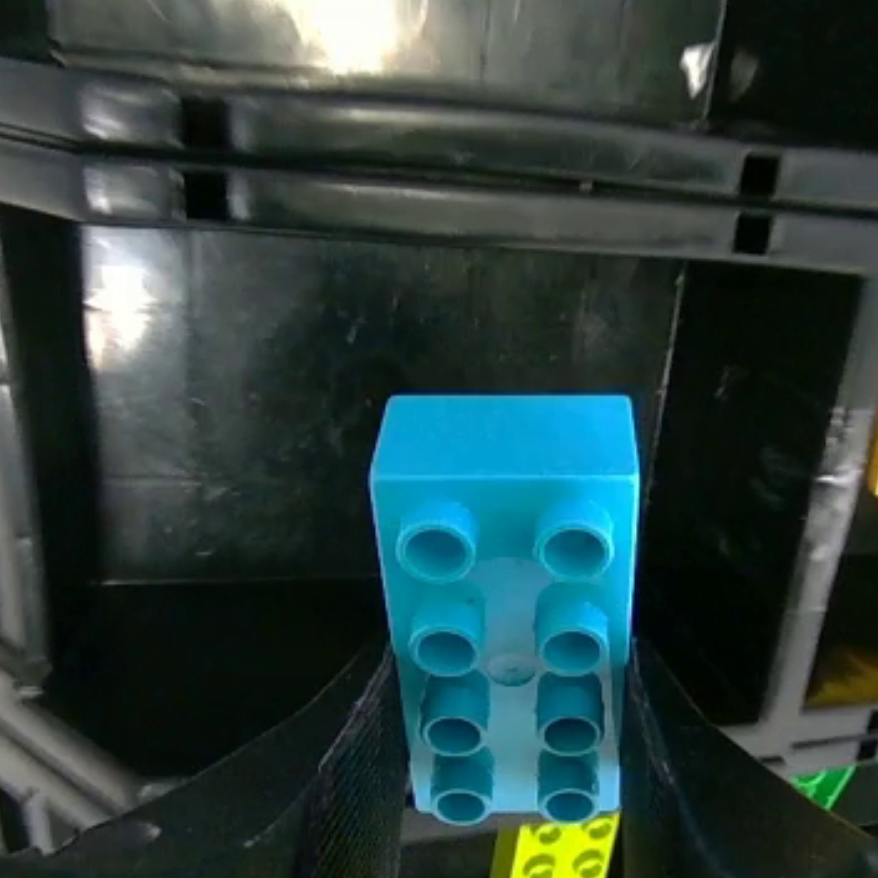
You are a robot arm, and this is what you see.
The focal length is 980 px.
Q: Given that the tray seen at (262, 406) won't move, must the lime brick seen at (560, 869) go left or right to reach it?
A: Left
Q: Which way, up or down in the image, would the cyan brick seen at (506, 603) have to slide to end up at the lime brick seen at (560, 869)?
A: Down
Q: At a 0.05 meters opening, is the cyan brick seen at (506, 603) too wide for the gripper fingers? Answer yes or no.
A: No
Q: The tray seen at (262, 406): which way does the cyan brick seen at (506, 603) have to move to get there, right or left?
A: Left
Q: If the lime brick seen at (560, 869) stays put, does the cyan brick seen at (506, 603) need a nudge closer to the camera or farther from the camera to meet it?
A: Farther
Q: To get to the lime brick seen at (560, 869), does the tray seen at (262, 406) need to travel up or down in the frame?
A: Down
